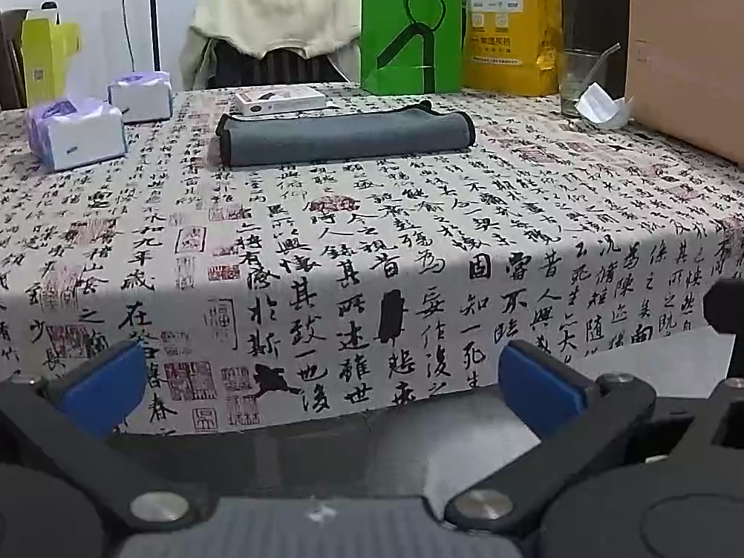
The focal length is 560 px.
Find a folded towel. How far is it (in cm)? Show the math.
Position in the image: (346, 139)
Edges: (219, 141), (473, 125)
Size in the image = sqrt((473 - 219)**2 + (141 - 125)**2) = 255 px
True size ~ 29.0 cm
Distance from the camera = focal length * true size / size in the image = 560 * 29.0 / 255 = 63.7 cm
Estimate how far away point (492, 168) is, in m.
0.57
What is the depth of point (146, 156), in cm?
63.5
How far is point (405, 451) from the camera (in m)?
0.39
